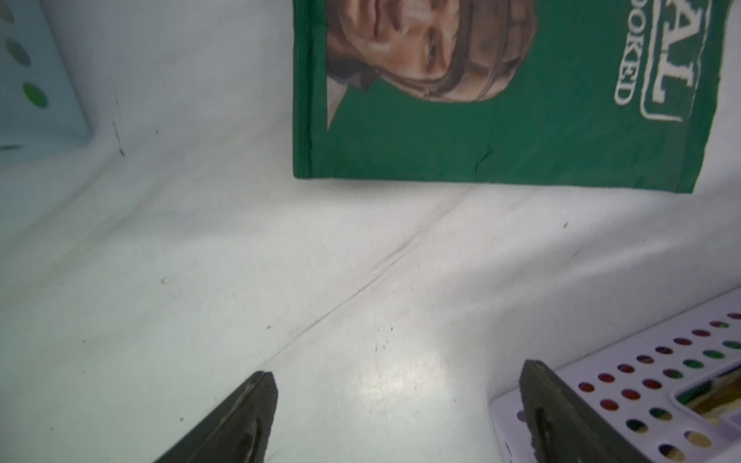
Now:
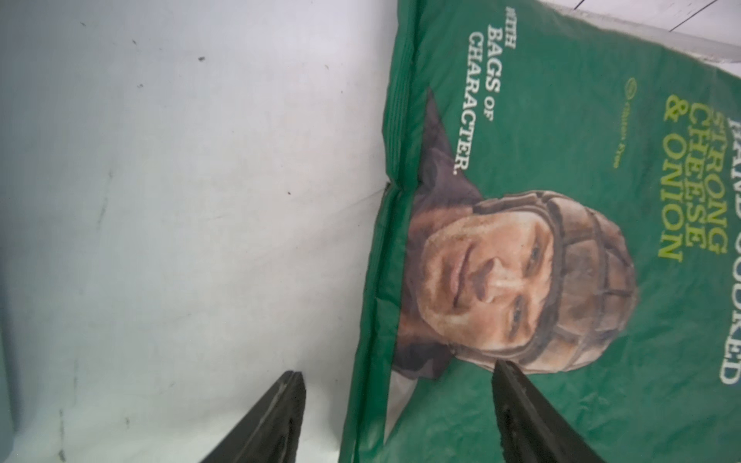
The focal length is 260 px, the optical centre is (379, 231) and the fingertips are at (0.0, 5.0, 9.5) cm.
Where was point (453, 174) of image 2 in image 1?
out of view
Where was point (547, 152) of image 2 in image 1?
out of view
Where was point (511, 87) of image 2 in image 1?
out of view
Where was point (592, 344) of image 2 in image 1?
[500, 75]
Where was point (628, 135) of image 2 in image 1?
out of view
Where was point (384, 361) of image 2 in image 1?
[320, 68]
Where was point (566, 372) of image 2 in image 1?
[478, 102]
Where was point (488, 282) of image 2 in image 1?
[401, 12]
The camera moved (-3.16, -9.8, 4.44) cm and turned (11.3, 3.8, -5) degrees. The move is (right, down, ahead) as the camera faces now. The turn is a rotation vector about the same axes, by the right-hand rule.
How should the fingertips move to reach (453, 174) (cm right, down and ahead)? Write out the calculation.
Same point in image 1: out of view, so can't triangulate
Estimated depth ≈ 9.8 cm
Right of the camera = (x - centre x) * depth / focal length = (453 - 379) * 9.8 / 260 = 2.8 cm
Down from the camera = (y - centre y) * depth / focal length = (174 - 231) * 9.8 / 260 = -2.1 cm
From the fingertips = (right, down, depth) - fingertips = (2.8, -2.1, 9.8) - (0.0, 5.0, 9.5) = (2.8, -7.1, 0.3) cm
Between the fingers? no
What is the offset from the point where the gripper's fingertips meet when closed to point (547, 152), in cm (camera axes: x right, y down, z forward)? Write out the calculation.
Same point in image 1: out of view, so can't triangulate
Estimated depth ≈ 10.7 cm
Right of the camera ≈ 6.9 cm
Down from the camera ≈ -3.1 cm
From the fingertips = (right, down, depth) - fingertips = (6.9, -3.1, 10.7) - (0.0, 5.0, 9.5) = (6.9, -8.1, 1.2) cm
Between the fingers? no
